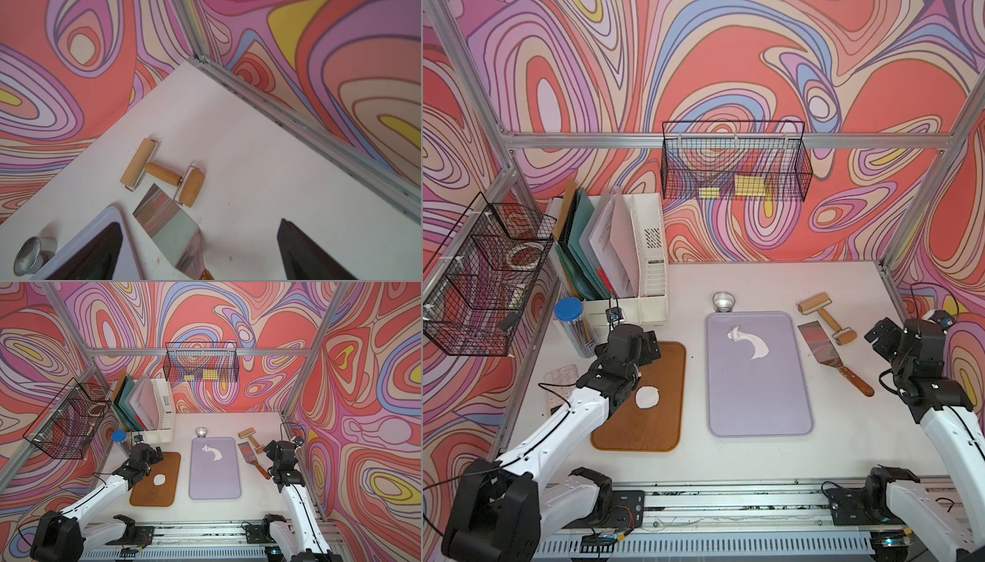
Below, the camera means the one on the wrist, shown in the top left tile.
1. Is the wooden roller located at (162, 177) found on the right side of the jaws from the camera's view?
nope
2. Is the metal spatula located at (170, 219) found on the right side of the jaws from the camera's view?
nope
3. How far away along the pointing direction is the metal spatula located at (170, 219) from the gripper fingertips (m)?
0.155
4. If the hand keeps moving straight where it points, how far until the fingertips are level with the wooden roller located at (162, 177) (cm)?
21.1
